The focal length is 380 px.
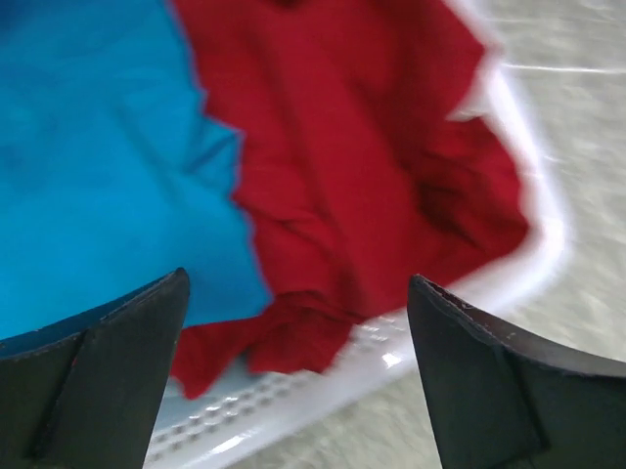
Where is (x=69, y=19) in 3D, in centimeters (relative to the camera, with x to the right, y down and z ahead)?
(-13.5, -12.2, 21.1)

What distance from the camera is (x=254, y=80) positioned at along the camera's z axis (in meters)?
0.221

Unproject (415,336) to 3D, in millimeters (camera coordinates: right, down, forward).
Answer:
(38, 36, 139)

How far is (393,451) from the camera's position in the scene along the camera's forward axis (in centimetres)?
30.8

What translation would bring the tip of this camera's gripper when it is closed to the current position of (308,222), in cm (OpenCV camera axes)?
(0.4, -2.6, 6.3)

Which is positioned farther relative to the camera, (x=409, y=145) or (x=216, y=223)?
(x=409, y=145)

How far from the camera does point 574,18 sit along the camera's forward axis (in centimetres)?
34.2

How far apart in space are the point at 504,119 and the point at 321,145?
104 mm

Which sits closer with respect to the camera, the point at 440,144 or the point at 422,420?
the point at 440,144

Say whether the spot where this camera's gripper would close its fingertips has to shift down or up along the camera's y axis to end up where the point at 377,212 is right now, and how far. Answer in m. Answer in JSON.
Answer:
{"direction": "up", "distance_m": 0.032}

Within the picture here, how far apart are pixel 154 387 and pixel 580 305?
357 millimetres

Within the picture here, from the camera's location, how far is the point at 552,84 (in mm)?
337

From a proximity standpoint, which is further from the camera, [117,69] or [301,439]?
[301,439]

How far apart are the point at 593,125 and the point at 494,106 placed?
199 mm

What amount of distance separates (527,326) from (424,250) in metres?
0.156

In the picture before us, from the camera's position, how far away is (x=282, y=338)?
0.693 feet

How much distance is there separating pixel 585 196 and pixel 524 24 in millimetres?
162

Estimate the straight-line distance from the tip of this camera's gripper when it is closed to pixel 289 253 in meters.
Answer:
0.060

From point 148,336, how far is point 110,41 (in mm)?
184

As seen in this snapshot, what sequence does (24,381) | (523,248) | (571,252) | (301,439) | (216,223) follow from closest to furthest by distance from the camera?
1. (24,381)
2. (216,223)
3. (523,248)
4. (301,439)
5. (571,252)

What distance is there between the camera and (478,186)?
20.9 cm

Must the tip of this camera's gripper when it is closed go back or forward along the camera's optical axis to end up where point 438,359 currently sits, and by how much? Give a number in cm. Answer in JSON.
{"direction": "back", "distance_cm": 3.7}

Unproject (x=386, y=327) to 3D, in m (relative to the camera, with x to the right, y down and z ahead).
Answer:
(0.043, 0.052, 0.220)

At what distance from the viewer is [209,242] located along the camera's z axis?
0.201 metres

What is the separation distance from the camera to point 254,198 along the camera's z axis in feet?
0.673

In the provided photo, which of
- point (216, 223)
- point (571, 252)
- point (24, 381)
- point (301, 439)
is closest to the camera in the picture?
point (24, 381)

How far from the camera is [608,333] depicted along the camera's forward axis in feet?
1.101
